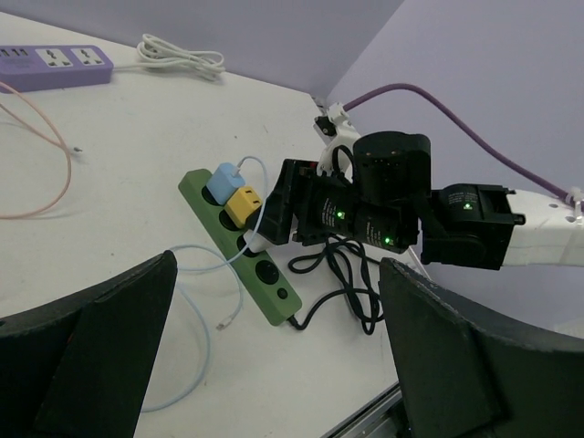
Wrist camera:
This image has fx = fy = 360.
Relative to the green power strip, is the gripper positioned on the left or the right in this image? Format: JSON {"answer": "right"}
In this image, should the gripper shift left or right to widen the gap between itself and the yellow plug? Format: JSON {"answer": "right"}
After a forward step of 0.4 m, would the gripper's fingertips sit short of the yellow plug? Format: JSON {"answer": false}
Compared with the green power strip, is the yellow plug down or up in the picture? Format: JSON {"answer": "up"}
